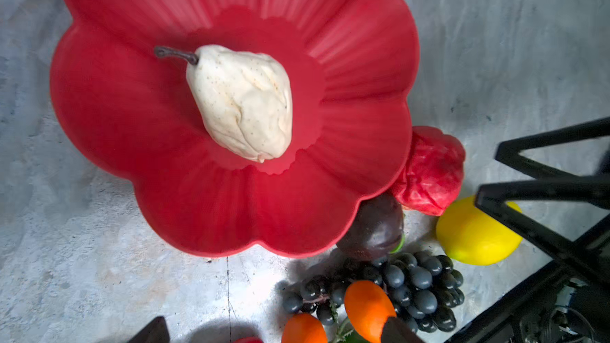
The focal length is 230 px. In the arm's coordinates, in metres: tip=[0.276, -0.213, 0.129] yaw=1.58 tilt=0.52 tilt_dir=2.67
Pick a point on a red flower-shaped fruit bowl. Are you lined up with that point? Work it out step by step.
Red flower-shaped fruit bowl: at (171, 182)
Where the gripper would land: (238, 253)
Error right in the picture ≈ -0.049 m
Error up in the picture ≈ 0.058 m
Picture right, in the arm's axes = (cos(yaw), sin(yaw)) = (cos(1.58), sin(1.58)) = (-0.009, 1.000)
Picture up, in the arm's axes = (-sin(yaw), cos(yaw)) = (-1.000, -0.009)
Move = error right × picture right + error up × picture up = -0.049 × (-0.009, 1.000) + 0.058 × (-1.000, -0.009) = (-0.058, -0.050) m
Goal = tip + move = (0.276, -0.213) + (-0.058, -0.050) = (0.218, -0.263) m
Length of the move = √((-0.058)² + (-0.050)²) = 0.077 m
Lined up (within 0.02 m)? 0.077 ≥ 0.02, so no
